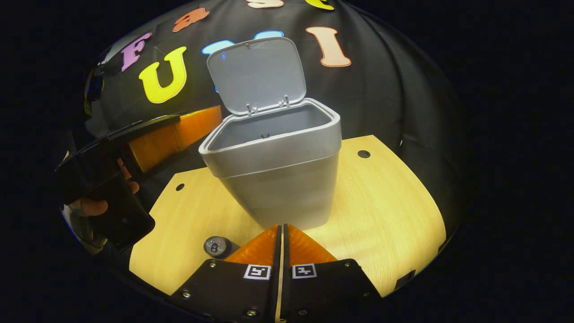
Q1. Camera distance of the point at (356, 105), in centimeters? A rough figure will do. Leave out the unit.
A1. 53

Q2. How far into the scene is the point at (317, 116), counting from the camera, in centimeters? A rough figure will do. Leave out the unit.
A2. 25

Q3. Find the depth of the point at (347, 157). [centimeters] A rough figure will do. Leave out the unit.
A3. 50

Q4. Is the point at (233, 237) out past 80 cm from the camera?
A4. No

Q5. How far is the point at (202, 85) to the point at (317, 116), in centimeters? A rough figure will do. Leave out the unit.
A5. 51

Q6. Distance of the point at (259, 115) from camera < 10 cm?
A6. No

